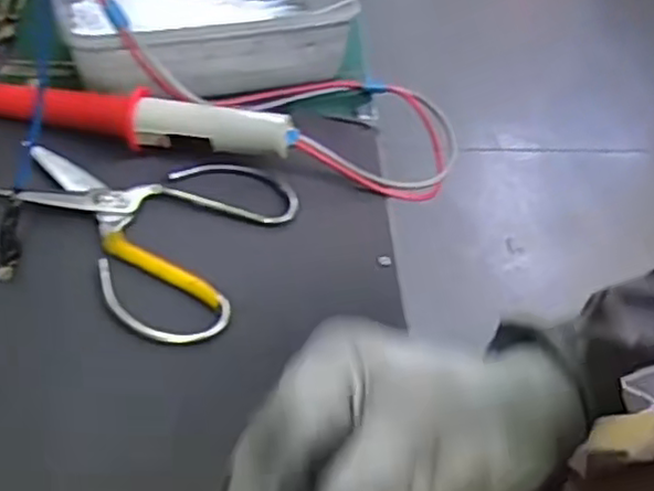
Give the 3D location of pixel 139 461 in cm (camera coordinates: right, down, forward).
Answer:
(-9.6, 11.1, 38.1)

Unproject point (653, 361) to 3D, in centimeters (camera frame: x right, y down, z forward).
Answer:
(12.6, 4.5, 29.0)

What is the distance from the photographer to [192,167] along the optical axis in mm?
518

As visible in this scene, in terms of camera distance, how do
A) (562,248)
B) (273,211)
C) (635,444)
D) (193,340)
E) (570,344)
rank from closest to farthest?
(635,444)
(570,344)
(193,340)
(273,211)
(562,248)

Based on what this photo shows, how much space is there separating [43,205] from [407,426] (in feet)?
1.101

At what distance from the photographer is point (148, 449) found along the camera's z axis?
0.385 m

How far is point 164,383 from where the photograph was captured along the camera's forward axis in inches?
16.08

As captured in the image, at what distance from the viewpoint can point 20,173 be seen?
50.8 centimetres

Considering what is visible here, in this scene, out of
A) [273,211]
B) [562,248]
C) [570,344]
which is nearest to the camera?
[570,344]

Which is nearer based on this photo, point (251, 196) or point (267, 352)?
point (267, 352)

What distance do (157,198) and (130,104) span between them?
0.238ft

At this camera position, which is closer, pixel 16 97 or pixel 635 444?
pixel 635 444

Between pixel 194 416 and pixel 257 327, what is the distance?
0.068 metres

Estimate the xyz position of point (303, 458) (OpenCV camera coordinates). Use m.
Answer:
(-0.007, 0.060, 0.211)

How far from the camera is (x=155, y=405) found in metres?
0.398

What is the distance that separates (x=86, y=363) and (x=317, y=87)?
0.968 ft

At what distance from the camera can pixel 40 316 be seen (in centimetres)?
43.4

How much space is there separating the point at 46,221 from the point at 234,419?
18.4cm

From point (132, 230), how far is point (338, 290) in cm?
13.9

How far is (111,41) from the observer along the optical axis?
51.5 centimetres

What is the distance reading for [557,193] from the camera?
1605mm

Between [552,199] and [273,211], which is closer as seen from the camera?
[273,211]

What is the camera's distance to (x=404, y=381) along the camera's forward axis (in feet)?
0.802
